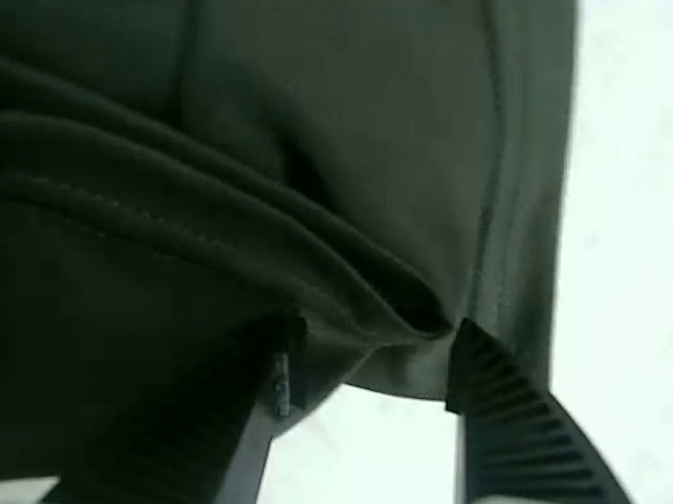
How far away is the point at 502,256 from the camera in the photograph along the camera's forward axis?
0.13m

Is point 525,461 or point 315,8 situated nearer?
point 525,461

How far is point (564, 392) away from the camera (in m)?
0.15

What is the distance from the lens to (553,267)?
0.13m

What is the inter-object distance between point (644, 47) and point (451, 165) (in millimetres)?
42

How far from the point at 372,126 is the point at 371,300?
36mm

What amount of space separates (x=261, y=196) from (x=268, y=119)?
15 millimetres

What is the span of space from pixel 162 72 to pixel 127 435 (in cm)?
6.6

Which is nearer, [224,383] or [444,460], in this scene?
[224,383]

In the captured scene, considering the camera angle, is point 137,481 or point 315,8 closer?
point 137,481

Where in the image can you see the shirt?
(162, 126)

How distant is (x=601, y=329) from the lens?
0.14m

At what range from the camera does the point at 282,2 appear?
11.2cm

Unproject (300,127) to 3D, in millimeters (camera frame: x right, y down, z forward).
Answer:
(-7, -24, 120)

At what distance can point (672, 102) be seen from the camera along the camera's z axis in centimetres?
12.2

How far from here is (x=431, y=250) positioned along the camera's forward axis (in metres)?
0.13

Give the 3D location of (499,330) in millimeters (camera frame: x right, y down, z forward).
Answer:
(36, 17, 137)

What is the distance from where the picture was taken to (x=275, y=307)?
13.6cm
